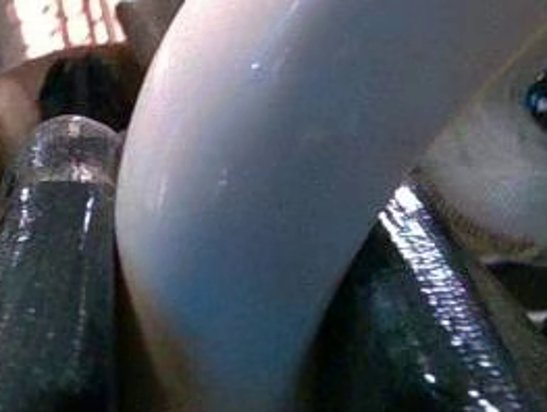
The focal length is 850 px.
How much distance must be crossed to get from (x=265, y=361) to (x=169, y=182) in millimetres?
16

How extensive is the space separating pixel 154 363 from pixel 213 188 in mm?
17

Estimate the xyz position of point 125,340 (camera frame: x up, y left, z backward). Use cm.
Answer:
(-1.1, 1.3, -7.3)

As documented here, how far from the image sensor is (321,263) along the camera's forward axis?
6.6cm

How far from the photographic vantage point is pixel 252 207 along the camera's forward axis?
0.206 feet

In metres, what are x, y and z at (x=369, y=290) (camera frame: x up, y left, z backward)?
(-0.006, -0.007, -0.068)

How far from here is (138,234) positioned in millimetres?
69

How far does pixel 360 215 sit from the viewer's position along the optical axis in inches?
2.57

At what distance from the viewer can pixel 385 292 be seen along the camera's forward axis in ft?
0.219

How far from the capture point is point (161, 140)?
6.6 cm

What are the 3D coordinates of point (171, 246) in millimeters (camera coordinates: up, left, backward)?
(-3, 8, -66)

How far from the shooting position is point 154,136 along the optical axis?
67mm

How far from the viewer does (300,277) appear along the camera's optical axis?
6.6 centimetres

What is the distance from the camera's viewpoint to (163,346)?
7.0cm
